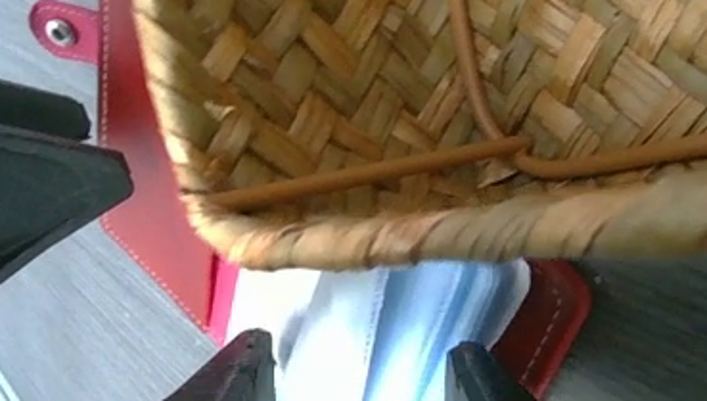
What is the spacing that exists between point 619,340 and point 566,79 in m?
0.042

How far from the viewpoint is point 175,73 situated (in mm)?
108

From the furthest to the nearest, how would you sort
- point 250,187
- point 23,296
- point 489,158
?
point 23,296 → point 489,158 → point 250,187

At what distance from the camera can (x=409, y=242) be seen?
0.232 ft

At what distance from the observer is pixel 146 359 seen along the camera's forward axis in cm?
31.6

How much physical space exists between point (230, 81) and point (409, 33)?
0.038 metres

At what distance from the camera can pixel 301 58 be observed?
0.124 metres

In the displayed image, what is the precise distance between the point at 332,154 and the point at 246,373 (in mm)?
35

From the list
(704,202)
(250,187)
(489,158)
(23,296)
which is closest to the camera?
(704,202)

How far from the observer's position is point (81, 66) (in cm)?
31.0

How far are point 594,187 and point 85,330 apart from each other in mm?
302

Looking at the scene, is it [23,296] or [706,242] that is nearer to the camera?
[706,242]

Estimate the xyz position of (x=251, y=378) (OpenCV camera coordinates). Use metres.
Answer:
(-0.015, 0.027, 0.122)

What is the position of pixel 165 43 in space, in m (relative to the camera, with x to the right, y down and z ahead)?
(-0.024, -0.020, 0.107)

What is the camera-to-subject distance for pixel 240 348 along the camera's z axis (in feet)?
0.444

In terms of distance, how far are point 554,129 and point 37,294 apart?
0.363m

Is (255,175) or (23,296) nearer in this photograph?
(255,175)

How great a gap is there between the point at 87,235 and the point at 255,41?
24.8 centimetres

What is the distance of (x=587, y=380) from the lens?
13.8cm

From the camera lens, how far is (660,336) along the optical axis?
0.125 meters

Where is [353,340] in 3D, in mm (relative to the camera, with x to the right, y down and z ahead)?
(0, 30, 174)

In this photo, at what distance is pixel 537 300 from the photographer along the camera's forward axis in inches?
5.43

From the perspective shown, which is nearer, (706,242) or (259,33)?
(706,242)
